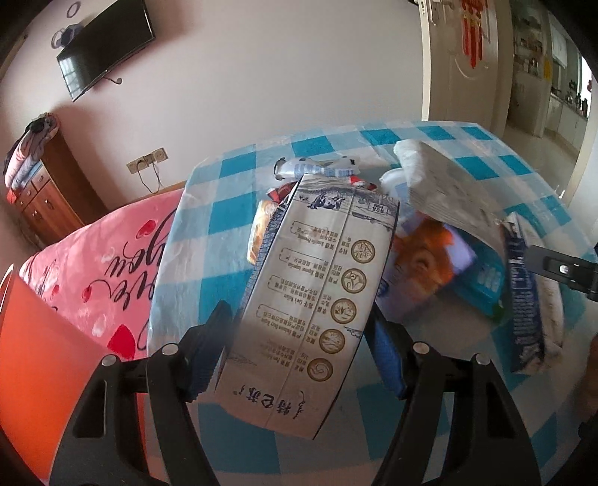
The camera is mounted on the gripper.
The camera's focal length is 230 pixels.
Is the white milk carton or the pink bedspread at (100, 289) the nearer one? -> the white milk carton
Please work out how wide the white milk carton is. Answer in mm. Roughly is fine. -> 55 mm
Tell me how far it is between the white milk carton at (310, 294) and the pink bedspread at (100, 289). Answer in mm. Roughly is fine. -> 506 mm
